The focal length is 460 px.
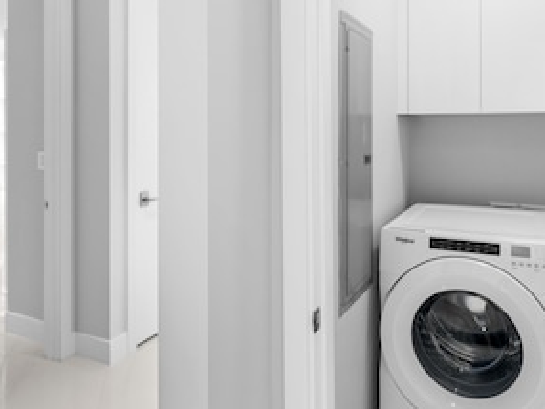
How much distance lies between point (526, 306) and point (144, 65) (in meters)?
2.42

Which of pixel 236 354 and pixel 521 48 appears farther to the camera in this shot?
pixel 521 48

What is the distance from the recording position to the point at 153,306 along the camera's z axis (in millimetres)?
3143

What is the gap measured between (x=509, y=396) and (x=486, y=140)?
125cm

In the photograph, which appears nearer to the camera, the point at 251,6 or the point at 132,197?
the point at 251,6

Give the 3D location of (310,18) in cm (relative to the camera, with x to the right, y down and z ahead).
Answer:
(9, -44, 102)

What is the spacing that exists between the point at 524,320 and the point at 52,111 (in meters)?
2.62

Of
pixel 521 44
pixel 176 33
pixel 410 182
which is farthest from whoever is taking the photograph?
pixel 410 182

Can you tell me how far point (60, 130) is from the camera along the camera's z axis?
2765 mm

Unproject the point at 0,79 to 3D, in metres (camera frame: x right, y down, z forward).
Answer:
(-3.42, -1.67, 6.08)

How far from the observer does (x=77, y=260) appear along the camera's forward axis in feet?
9.66

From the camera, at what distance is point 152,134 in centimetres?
295

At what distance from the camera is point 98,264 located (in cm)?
286

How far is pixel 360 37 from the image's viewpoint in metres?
1.64

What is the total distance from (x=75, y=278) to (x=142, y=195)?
0.60 metres

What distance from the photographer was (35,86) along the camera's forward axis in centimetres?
296

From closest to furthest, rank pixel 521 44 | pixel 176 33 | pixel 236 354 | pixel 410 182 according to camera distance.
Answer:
pixel 176 33
pixel 236 354
pixel 521 44
pixel 410 182

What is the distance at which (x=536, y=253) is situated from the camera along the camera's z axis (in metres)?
1.57

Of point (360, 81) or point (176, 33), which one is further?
point (360, 81)

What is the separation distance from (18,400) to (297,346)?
2020mm

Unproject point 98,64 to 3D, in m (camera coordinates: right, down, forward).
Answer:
(-0.98, -0.83, 2.66)

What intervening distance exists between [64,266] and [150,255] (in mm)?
468

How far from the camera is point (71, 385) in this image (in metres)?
2.71
